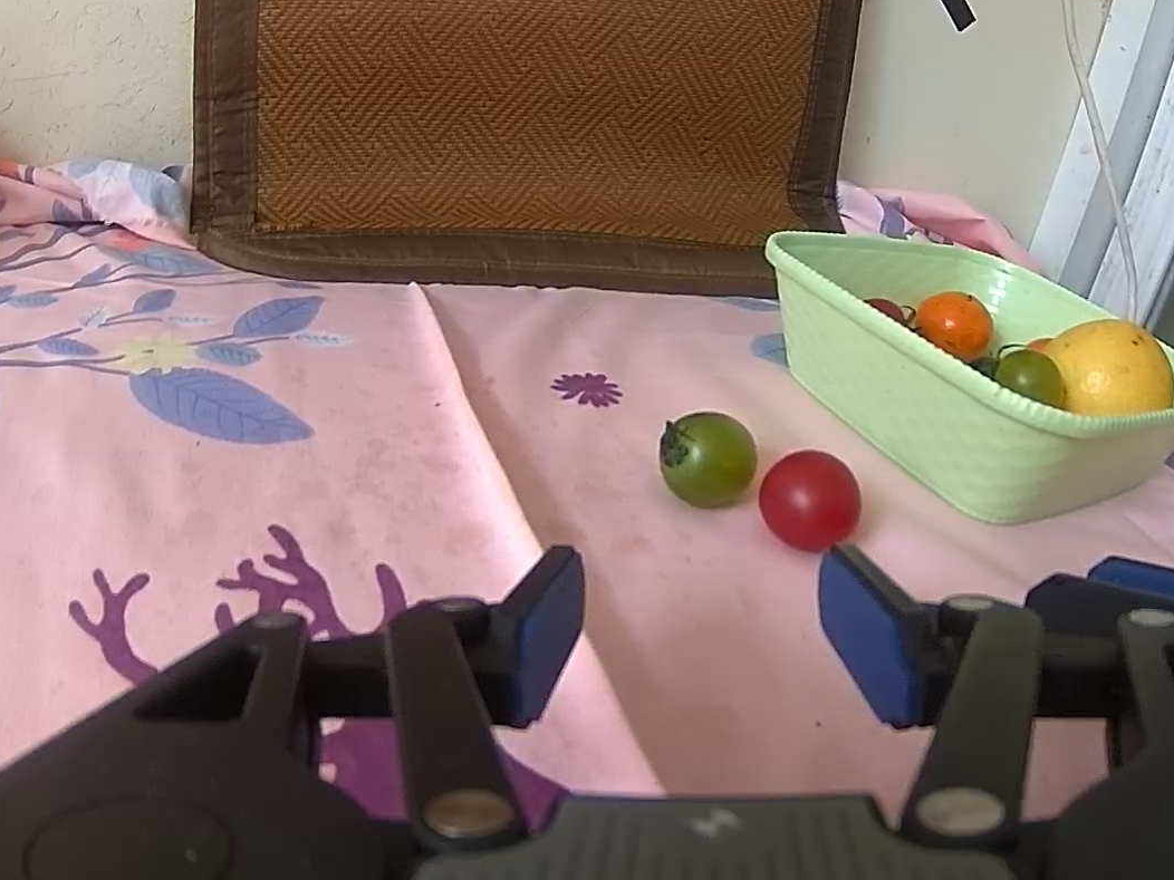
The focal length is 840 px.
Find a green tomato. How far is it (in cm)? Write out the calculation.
Location: (708, 452)
Edges: (658, 460), (757, 460)
Apparent size = 757 - 658 = 99 px
True size ~ 2.9 cm
Distance = focal length * true size / apparent size = 840 * 2.9 / 99 = 24.6 cm
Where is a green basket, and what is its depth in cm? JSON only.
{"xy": [1006, 457], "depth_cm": 25.8}
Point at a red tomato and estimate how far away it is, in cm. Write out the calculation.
Location: (807, 492)
Edges: (768, 525), (853, 475)
Apparent size = sqrt((853 - 768)**2 + (525 - 475)**2) = 99 px
True size ~ 2.8 cm
Distance = focal length * true size / apparent size = 840 * 2.8 / 99 = 23.8 cm
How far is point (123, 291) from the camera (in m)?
0.280
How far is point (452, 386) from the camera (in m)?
0.267
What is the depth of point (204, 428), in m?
0.218
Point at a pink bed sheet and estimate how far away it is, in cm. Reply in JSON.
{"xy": [76, 447], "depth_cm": 18.9}
